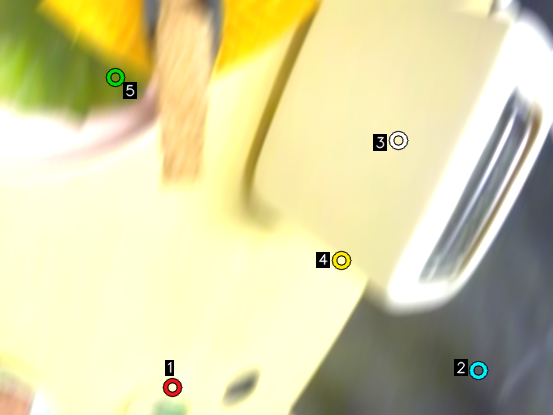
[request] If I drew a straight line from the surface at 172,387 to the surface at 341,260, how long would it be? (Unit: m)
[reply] 0.287
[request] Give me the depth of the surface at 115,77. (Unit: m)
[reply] 0.238
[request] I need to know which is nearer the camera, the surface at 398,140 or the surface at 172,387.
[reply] surface at 398,140
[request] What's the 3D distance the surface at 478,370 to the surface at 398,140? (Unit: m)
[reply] 0.553
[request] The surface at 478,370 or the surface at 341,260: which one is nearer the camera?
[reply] surface at 341,260
